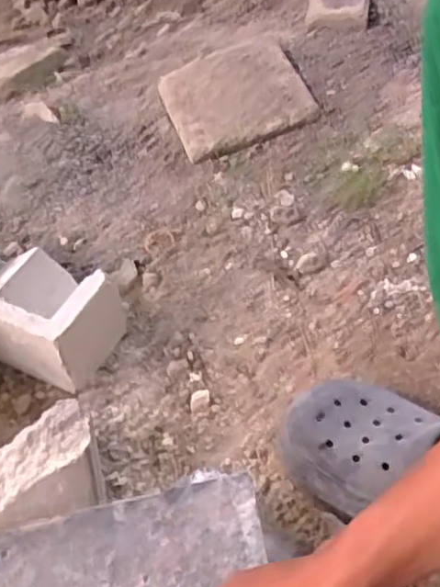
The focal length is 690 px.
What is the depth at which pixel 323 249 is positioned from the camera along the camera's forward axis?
2.747 feet

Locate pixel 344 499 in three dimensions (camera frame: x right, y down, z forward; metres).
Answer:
(0.106, 0.170, 0.617)

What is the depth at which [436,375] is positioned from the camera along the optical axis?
0.717 meters

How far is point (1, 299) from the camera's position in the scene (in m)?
0.732

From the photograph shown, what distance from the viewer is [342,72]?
38.50 inches

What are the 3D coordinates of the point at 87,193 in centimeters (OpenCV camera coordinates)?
(-18.3, -14.1, 95.3)

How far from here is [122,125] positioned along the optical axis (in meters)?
1.039

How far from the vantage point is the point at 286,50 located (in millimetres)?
1026

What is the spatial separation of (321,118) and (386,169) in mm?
125

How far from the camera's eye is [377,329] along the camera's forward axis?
2.488ft

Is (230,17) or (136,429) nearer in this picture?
(136,429)

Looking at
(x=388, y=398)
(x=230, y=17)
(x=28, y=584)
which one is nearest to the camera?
(x=28, y=584)

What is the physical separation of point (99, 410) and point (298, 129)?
0.458 meters

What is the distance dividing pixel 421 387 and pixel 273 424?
15.5cm

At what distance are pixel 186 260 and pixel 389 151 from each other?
313 mm

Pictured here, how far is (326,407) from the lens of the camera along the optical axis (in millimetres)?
646

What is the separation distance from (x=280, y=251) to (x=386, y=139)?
230mm

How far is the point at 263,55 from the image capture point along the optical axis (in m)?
0.998

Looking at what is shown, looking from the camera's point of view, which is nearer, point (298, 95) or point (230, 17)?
point (298, 95)

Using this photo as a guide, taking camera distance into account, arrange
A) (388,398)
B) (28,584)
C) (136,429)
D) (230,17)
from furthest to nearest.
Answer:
1. (230,17)
2. (136,429)
3. (388,398)
4. (28,584)

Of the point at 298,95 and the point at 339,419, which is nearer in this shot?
the point at 339,419

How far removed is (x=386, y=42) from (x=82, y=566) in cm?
83.6

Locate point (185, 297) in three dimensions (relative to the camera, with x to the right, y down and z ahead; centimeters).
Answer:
(-4.0, 0.1, 82.3)
